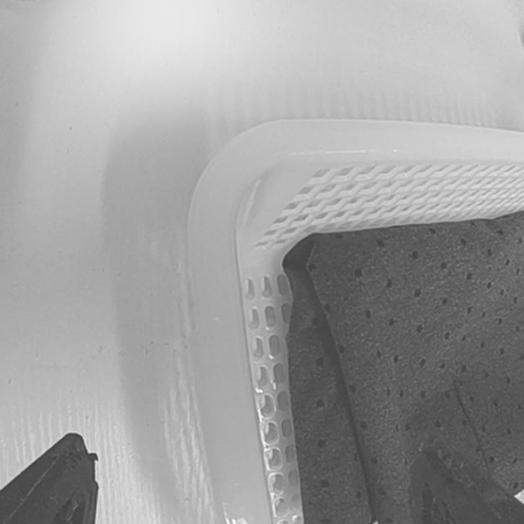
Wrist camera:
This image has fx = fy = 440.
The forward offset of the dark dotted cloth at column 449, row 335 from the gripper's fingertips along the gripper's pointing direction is 13 centimetres.
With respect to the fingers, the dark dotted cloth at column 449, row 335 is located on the right.
